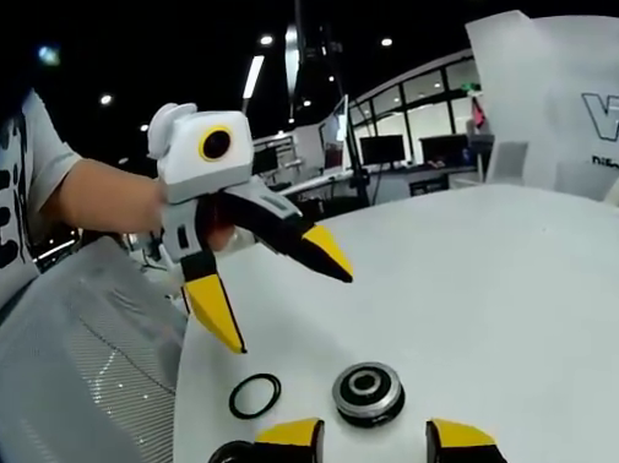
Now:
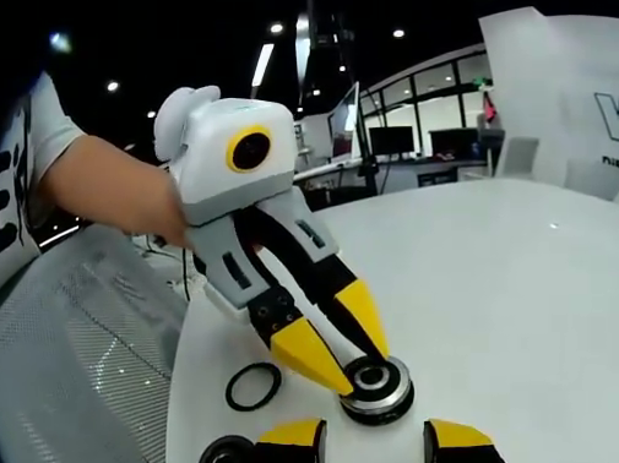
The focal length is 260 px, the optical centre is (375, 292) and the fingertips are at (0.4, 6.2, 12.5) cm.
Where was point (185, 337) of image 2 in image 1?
[187, 349]
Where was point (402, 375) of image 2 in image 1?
[393, 380]
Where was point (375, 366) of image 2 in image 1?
[368, 373]
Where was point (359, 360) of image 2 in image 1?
[353, 368]
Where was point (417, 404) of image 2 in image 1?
[407, 408]
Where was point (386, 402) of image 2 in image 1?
[379, 406]
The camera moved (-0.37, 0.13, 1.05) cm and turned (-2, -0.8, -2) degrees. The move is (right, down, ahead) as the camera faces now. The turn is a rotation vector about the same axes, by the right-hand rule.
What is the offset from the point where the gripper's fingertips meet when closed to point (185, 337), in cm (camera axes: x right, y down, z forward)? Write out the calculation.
Match in image 1: (187, 349)
Lens distortion: too large to triangulate
Depth by eye ≈ 22.4 cm
Right of the camera ≈ -20.6 cm
Down from the camera ≈ 4.9 cm
Offset = (right, down, depth) - fingertips = (-20.6, 4.9, 22.4) - (0.4, 6.2, 12.5) = (-21.0, -1.3, 9.9) cm
Between the fingers? no
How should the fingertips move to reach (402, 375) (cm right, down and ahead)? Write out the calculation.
Match in image 1: (393, 380)
Lens distortion: small
Corrected for the turn = (393, 380) rotated by (2, 0.8, 2) degrees = (394, 371)
Parallax in x = 394 - 402 = -8 px, too small to triangulate
Depth by eye ≈ 13.7 cm
Right of the camera ≈ 1.5 cm
Down from the camera ≈ 4.6 cm
Offset = (right, down, depth) - fingertips = (1.5, 4.6, 13.7) - (0.4, 6.2, 12.5) = (1.1, -1.6, 1.2) cm
Between the fingers? maybe
